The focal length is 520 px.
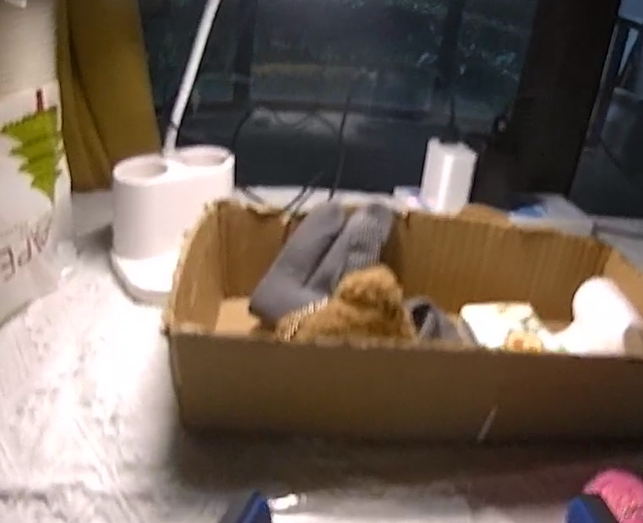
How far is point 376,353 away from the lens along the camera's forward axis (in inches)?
7.68

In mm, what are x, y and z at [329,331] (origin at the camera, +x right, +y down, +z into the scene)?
(3, 31, 231)

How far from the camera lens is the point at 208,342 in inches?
7.67

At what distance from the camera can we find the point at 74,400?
9.68 inches

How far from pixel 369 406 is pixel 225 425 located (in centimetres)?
6.8

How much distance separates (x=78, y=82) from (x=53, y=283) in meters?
0.19

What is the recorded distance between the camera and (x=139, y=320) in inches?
12.20

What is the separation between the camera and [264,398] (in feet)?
0.70

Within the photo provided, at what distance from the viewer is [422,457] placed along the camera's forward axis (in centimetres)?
22.6

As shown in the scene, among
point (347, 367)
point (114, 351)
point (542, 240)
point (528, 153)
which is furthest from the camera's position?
point (528, 153)

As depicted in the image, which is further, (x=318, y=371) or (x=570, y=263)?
(x=570, y=263)

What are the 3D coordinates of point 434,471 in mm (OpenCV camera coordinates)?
(51, 96, 219)

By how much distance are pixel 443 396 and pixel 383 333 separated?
0.125 ft

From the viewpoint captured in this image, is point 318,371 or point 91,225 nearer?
point 318,371

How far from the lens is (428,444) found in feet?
0.76

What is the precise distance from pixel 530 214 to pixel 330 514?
35.7 centimetres

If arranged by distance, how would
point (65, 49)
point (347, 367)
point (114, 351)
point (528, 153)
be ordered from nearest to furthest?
point (347, 367) → point (114, 351) → point (65, 49) → point (528, 153)

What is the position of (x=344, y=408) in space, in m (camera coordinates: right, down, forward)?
(0.009, 0.063, 0.218)

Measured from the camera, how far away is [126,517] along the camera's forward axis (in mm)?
188

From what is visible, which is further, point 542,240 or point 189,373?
point 542,240

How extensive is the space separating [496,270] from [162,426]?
0.22 meters

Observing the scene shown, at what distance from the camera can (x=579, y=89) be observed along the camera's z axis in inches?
20.38

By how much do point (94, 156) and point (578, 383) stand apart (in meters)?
0.44
